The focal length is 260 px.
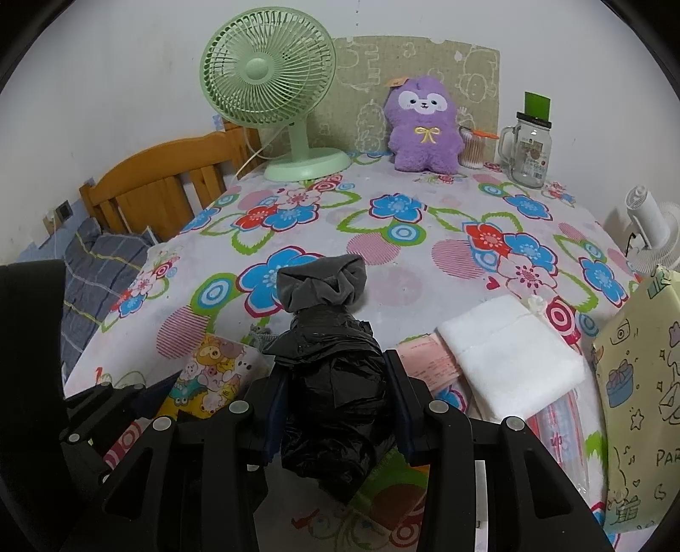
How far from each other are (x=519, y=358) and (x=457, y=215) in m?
0.226

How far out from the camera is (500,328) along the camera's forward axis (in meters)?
0.140

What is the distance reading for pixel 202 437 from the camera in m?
0.064

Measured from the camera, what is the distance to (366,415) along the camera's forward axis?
0.089 metres

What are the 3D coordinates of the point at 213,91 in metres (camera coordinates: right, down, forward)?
(-0.199, -0.320, 0.292)

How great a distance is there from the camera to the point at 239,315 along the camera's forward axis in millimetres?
210

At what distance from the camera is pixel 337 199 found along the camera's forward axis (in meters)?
0.352

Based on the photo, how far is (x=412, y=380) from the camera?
0.301 feet

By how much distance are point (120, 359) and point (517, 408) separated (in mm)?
310

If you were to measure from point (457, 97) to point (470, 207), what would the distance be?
1.051ft

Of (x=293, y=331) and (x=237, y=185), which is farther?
(x=237, y=185)

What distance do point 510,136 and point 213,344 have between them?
585 mm

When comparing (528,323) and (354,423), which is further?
(528,323)

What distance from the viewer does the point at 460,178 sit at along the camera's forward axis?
1.285ft

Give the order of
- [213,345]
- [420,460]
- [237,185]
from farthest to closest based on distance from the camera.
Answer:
[237,185]
[213,345]
[420,460]

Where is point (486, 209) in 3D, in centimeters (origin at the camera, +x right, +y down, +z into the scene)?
(20.3, -11.1, 30.4)

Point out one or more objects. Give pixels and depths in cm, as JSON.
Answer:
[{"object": "black crumpled plastic bag", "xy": [336, 383], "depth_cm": 9.4}]

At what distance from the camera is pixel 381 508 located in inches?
3.39
